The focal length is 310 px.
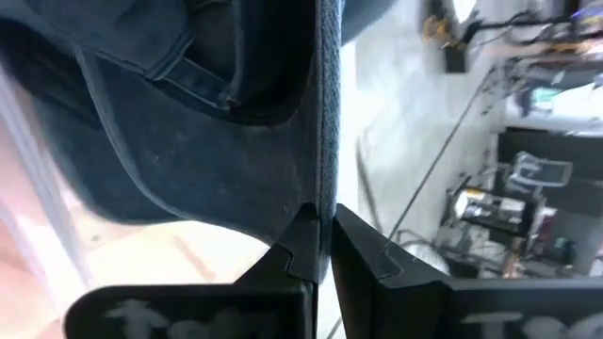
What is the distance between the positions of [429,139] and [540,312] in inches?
128.24

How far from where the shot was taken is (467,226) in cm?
386.8

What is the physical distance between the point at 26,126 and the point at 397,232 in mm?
3054

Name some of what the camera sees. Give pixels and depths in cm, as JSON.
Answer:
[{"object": "dark hat", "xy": [188, 141], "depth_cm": 18.4}]

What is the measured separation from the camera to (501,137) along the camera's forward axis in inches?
183.37

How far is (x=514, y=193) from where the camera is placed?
3.80 metres

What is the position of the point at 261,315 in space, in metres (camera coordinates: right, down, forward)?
(-0.004, 0.017, 0.035)

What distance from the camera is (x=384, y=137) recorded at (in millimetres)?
2369

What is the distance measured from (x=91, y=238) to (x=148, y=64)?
17.1 cm

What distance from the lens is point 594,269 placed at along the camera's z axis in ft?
10.23

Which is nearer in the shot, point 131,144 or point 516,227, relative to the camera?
point 131,144

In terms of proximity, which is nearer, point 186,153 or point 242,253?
point 186,153

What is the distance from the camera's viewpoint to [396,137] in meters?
2.52

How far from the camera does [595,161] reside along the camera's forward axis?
3908 millimetres

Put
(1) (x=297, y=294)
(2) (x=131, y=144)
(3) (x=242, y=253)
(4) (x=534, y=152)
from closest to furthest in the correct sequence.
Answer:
(1) (x=297, y=294), (2) (x=131, y=144), (3) (x=242, y=253), (4) (x=534, y=152)

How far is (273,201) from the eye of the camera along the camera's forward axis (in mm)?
161

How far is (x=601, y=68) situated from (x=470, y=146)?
5.340 feet

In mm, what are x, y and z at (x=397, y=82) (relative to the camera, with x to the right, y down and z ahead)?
(738, -669, 2321)
